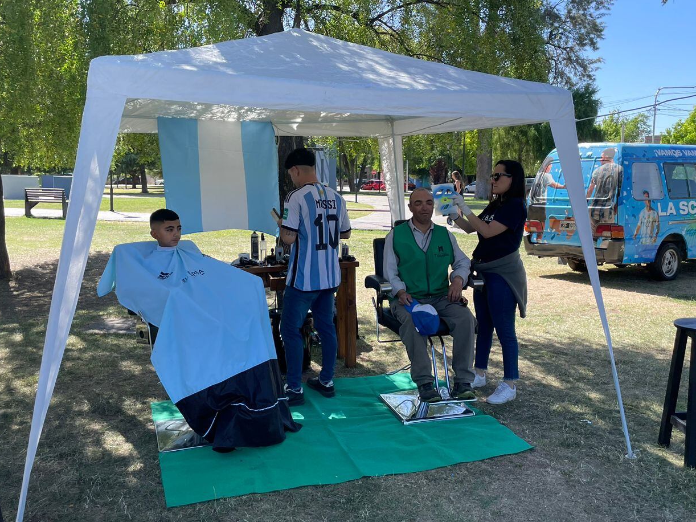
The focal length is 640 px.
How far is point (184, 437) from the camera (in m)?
3.871
